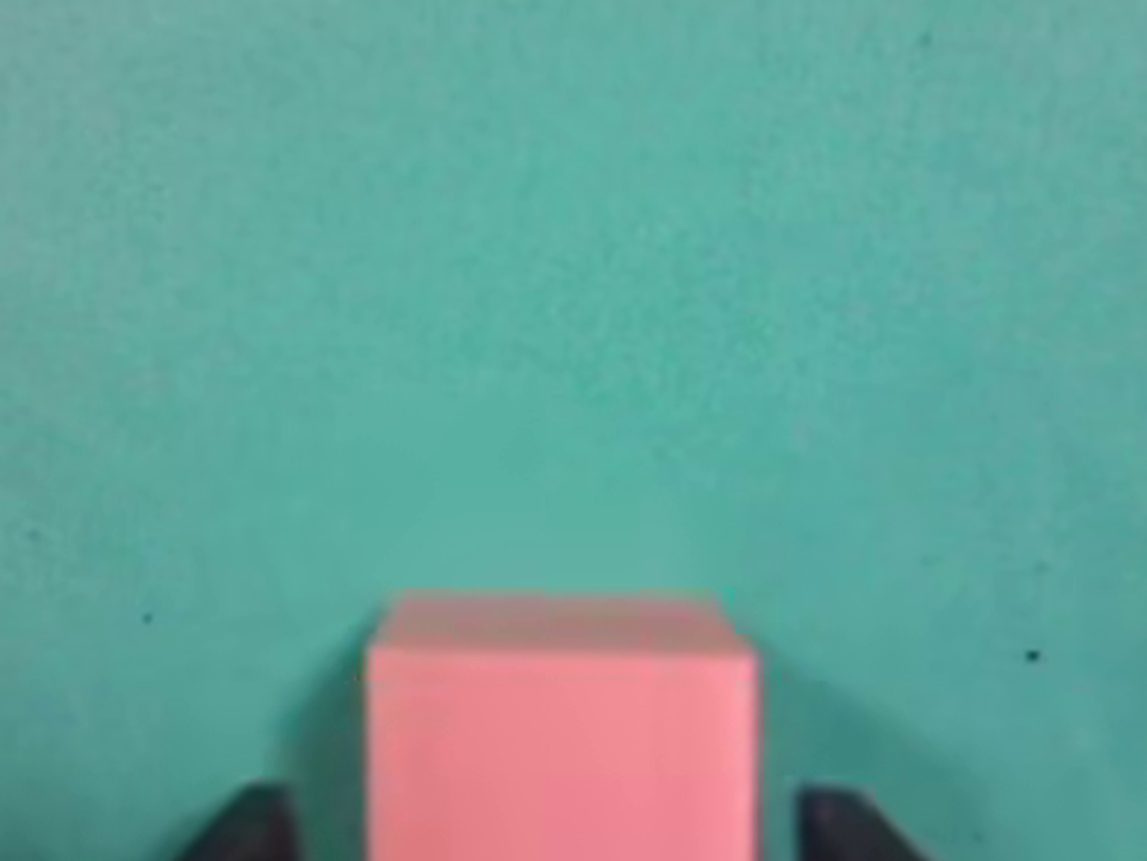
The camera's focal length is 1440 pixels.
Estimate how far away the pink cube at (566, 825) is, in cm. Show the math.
True span ~ 3.2 cm
Edge pixels: (364, 825), (759, 825)
Span in pixels = 759 - 364 = 395 px
Depth = focal length * true span / span in pixels = 1440 * 3.2 / 395 = 11.7 cm
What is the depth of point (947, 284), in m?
0.145
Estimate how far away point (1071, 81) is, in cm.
14.4
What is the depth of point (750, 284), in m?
0.145
